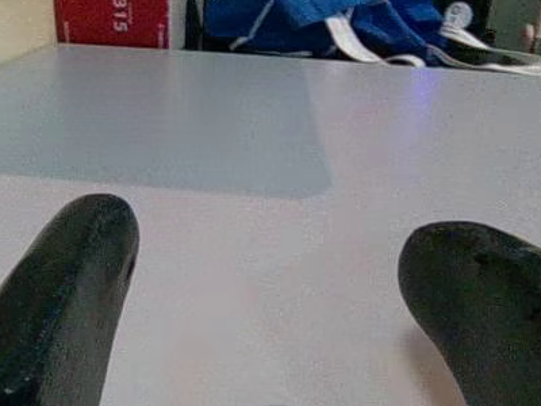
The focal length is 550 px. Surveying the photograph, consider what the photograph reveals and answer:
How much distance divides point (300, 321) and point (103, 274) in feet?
0.501

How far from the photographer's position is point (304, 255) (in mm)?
273

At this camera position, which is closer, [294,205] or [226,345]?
[226,345]

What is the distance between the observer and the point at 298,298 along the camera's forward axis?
0.239 meters

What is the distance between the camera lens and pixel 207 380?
191 millimetres

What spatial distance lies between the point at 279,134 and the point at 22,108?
222 millimetres

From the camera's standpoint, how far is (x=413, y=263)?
10.5 centimetres

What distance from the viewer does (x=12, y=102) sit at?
0.474m

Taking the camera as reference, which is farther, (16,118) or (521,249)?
(16,118)

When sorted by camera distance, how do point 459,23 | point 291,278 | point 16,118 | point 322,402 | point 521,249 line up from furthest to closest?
point 459,23 > point 16,118 > point 291,278 > point 322,402 > point 521,249

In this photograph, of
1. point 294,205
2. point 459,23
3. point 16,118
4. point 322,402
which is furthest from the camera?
point 459,23

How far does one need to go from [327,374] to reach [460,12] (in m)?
0.939

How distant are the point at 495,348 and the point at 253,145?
342 millimetres

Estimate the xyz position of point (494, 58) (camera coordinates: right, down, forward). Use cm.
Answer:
(34.3, -22.1, 86.7)

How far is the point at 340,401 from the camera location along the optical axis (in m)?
0.188

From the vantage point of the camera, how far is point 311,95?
56.8 cm

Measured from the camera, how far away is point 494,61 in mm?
864

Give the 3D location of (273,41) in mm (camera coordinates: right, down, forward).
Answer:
(4, -241, 824)

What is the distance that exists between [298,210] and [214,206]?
0.158ft

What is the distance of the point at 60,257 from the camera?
0.075m

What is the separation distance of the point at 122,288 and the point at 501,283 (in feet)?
0.199

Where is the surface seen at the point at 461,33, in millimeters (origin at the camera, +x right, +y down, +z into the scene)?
(305, -271, 898)

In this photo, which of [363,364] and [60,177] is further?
[60,177]
